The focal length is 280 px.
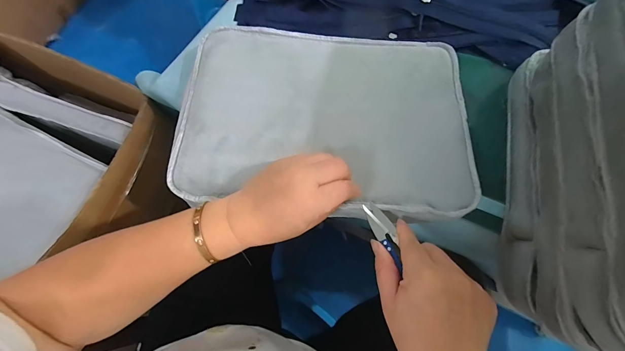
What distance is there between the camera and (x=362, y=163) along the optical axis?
1.086 feet

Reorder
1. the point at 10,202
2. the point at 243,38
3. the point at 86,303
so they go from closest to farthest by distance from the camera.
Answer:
1. the point at 86,303
2. the point at 243,38
3. the point at 10,202

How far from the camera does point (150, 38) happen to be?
1.78m

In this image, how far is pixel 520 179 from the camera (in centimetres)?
34.1

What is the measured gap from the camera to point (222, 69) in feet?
1.22

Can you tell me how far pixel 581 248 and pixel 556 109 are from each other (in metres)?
0.15

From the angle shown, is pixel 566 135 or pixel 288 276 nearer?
pixel 566 135

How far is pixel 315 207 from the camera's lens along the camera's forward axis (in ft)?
0.80

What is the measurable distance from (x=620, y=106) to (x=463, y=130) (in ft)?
0.42

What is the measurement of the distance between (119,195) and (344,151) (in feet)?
1.23

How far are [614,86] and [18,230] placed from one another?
2.681 ft

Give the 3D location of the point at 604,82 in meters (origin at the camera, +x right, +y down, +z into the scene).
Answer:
(0.271, -0.086, 0.261)

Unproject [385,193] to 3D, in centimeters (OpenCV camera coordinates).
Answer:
(8.1, 2.0, 31.2)

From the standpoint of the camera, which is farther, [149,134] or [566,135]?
[149,134]

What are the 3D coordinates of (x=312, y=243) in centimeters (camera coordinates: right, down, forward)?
(-0.1, 23.9, 99.0)

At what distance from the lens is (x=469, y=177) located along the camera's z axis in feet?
1.05

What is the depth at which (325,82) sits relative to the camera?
1.235 feet

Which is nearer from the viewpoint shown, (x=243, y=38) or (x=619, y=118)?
(x=619, y=118)

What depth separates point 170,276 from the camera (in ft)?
0.93

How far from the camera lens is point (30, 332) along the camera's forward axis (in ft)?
0.71

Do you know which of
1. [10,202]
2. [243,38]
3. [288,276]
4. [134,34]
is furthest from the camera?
[134,34]

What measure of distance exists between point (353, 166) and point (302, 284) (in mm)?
763

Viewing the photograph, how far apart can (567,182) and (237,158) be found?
343 mm
